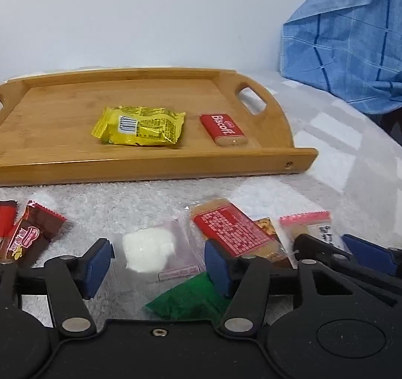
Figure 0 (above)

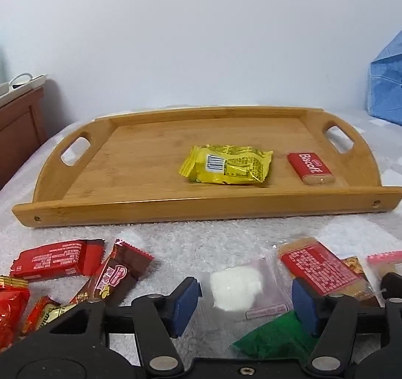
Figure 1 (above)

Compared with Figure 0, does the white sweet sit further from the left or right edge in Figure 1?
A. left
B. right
A.
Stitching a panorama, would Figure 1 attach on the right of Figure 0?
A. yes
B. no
B.
